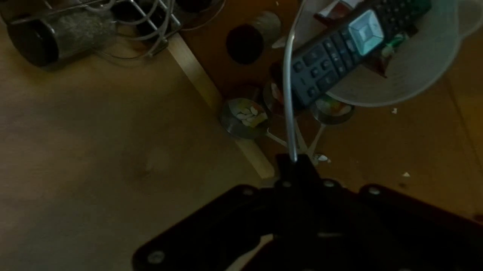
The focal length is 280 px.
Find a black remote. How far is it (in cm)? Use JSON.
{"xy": [333, 54], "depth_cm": 25.2}
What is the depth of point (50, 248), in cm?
26.8
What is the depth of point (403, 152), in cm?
42.6
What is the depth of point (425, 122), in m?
0.39
